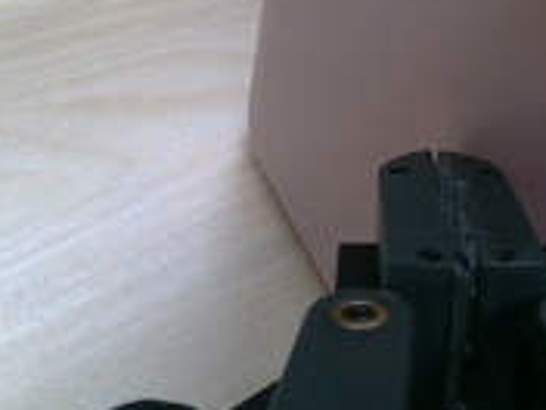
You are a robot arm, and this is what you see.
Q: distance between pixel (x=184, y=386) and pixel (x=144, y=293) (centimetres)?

2.6

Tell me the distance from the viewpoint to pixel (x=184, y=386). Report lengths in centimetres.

16.5

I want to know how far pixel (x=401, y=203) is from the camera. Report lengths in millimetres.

93

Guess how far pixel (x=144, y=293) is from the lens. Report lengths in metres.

0.175

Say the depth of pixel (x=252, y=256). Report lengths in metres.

0.184

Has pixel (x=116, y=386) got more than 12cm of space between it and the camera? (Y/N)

Y.

